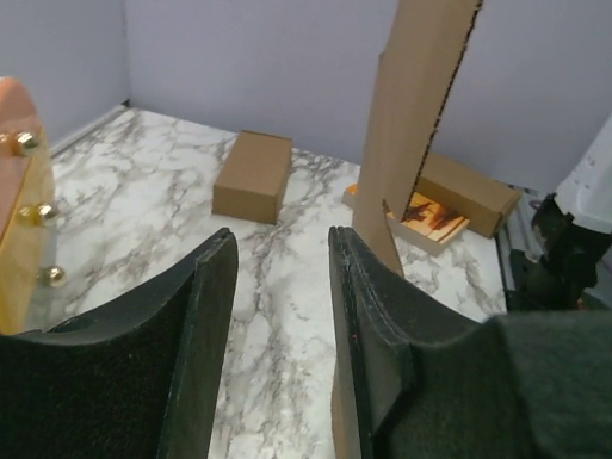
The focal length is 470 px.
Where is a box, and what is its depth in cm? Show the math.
Position in the image: (248, 190)
Edge pixels: (221, 170), (286, 182)
Span in pixels = sqrt((286 - 221)^2 + (182 - 170)^2) = 66 px
Real span: about 9.7 cm
Depth = focal length * real span / span in pixels = 470 * 9.7 / 66 = 69.1 cm
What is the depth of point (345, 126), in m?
0.899
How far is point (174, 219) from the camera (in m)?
0.658
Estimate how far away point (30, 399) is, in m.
0.043
